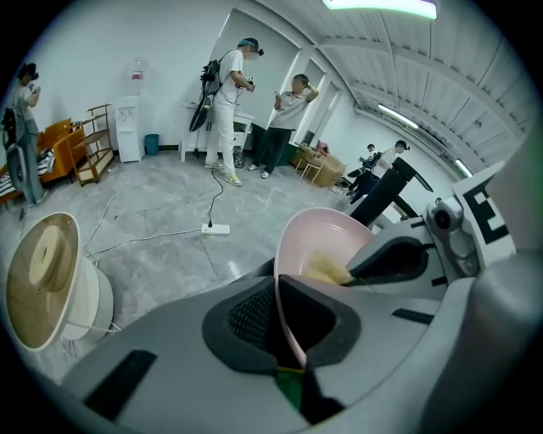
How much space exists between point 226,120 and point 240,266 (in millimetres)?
1476

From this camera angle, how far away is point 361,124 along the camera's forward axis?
3.407 meters

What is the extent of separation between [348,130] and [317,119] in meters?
1.671

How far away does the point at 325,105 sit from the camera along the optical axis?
281.6cm

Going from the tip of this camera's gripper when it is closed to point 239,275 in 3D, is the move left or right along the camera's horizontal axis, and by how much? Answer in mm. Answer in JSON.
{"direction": "left", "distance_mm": 238}

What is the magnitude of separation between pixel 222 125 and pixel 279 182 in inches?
46.59

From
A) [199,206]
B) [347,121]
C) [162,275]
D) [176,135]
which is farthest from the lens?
[347,121]

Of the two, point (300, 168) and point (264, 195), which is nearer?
point (264, 195)

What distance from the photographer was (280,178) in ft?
7.172

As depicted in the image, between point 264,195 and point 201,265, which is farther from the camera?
point 264,195

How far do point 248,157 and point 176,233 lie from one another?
1965mm

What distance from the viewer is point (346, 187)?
3609 millimetres

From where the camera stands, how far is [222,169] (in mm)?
1690

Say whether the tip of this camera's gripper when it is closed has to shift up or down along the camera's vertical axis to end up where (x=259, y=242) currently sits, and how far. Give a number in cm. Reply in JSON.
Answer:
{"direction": "down", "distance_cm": 19.3}

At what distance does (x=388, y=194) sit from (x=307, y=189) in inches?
86.42

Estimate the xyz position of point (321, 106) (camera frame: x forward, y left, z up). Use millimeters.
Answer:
(2795, -1361, 3009)

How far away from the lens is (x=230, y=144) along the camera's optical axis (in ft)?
4.391

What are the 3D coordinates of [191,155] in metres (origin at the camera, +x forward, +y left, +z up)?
(1.671, 1.255, 0.908)

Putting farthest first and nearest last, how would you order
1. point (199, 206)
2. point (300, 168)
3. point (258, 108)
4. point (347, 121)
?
point (347, 121)
point (300, 168)
point (258, 108)
point (199, 206)

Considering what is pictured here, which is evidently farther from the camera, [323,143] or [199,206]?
[323,143]

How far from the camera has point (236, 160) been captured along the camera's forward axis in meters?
1.897

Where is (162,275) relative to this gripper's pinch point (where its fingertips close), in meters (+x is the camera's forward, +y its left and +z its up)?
(0.495, 0.697, -0.332)

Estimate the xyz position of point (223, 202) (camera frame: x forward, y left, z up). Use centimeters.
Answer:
(125.9, 50.6, 12.6)

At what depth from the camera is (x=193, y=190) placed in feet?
3.965

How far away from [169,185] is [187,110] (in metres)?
0.909

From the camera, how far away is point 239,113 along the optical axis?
150.8 centimetres

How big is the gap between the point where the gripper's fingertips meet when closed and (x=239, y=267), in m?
0.859
